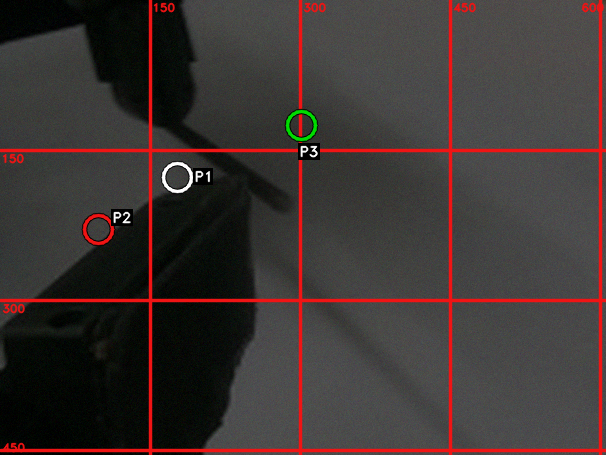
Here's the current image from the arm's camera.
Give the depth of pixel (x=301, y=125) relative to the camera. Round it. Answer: 44 centimeters.
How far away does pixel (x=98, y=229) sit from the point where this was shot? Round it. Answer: 38 centimeters.
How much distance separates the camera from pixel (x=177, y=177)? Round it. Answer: 41 centimeters.
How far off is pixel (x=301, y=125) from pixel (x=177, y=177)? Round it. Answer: 8 centimeters.
